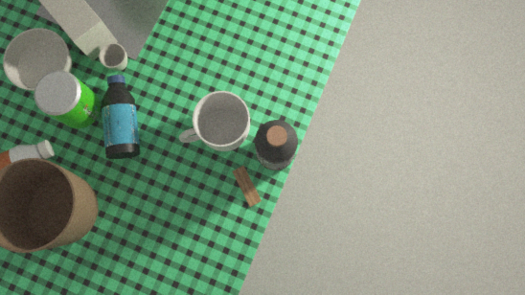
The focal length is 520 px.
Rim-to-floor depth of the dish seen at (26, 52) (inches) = 1.3
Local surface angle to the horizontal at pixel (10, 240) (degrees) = 87
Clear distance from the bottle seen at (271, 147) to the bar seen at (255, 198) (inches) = 1.1
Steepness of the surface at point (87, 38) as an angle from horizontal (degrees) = 89
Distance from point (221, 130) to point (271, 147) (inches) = 6.0
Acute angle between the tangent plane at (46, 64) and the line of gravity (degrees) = 90
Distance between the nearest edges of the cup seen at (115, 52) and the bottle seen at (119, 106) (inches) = 0.5
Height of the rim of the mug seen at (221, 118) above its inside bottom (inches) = 3.2
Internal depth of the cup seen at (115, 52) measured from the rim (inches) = 1.5
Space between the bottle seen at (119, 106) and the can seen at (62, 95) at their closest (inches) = 0.4
